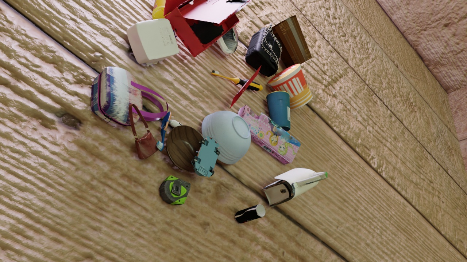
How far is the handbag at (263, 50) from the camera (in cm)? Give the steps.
Edge pixels: (269, 24), (269, 76)
Actual size across the line of sight ≈ 18.0 cm
Size in pixels = 76 - 24 = 52 px
Focal length ≈ 330 px
Depth = focal length * actual size / size in pixels = 330 * 18.0 / 52 = 114.2 cm
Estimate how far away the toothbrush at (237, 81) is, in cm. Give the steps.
Edge pixels: (211, 73), (262, 89)
Actual size across the line of sight ≈ 16.9 cm
Size in pixels = sqrt((262 - 211)^2 + (89 - 73)^2) = 53 px
Depth = focal length * actual size / size in pixels = 330 * 16.9 / 53 = 105.2 cm
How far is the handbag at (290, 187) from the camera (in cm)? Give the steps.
Edge pixels: (267, 199), (327, 173)
Actual size across the line of sight ≈ 18.3 cm
Size in pixels = sqrt((327 - 267)^2 + (199 - 173)^2) = 65 px
Depth = focal length * actual size / size in pixels = 330 * 18.3 / 65 = 92.9 cm
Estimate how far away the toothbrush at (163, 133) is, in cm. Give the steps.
Edge pixels: (168, 111), (159, 150)
Actual size across the line of sight ≈ 9.3 cm
Size in pixels = sqrt((168 - 159)^2 + (150 - 111)^2) = 40 px
Depth = focal length * actual size / size in pixels = 330 * 9.3 / 40 = 76.7 cm
